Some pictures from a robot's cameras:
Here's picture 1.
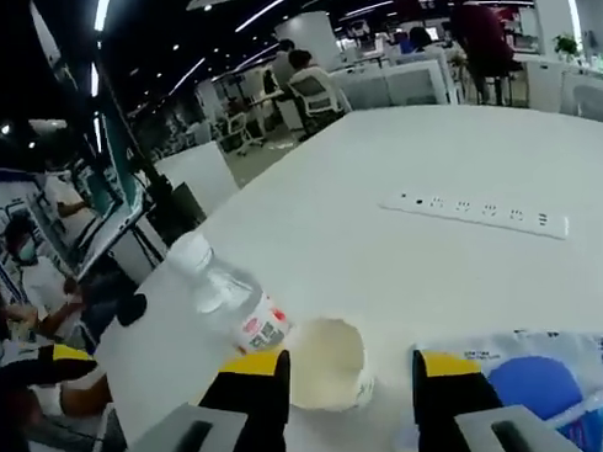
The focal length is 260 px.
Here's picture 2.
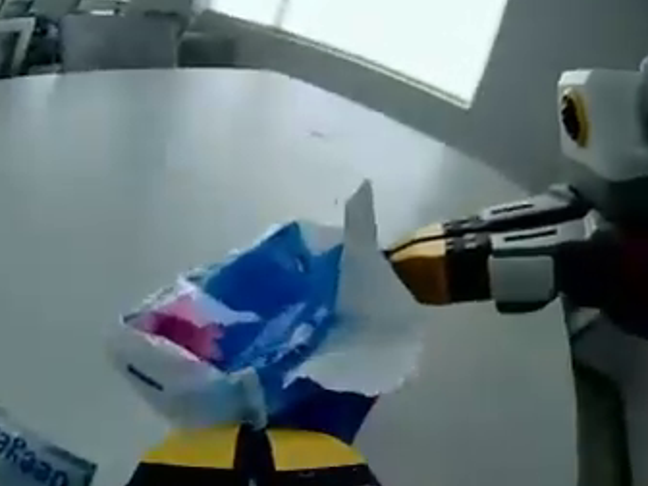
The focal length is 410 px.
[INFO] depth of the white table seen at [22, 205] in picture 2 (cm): 33.3
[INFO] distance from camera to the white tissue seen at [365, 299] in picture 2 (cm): 14.2
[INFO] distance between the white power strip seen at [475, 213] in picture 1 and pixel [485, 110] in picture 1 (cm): 58.3
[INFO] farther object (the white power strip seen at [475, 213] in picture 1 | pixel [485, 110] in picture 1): pixel [485, 110] in picture 1
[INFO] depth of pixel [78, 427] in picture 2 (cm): 19.5
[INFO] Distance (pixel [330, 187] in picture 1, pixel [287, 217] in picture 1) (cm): 11.5
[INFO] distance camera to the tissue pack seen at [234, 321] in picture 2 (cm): 12.6
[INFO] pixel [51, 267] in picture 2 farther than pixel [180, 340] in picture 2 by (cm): 16.8
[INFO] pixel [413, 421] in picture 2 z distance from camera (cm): 28.5
